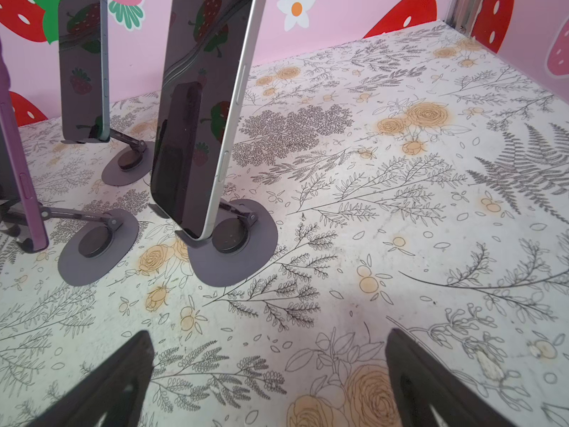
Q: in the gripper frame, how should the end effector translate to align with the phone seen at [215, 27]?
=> Left by 2.6 cm and up by 10.9 cm.
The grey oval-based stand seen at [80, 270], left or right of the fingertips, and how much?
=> Left by 18.6 cm.
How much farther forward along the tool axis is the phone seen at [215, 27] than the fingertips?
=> 8.8 cm.
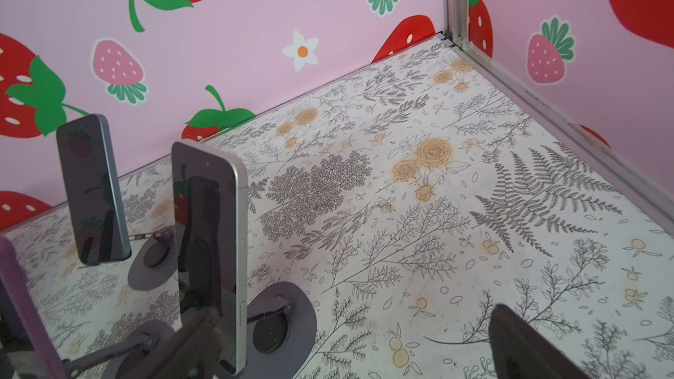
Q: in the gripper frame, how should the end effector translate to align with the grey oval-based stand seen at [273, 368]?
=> Left by 6.9 cm and down by 17.1 cm.
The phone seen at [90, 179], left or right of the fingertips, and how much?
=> Left by 27.9 cm.
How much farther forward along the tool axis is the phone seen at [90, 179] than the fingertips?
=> 19.8 cm.
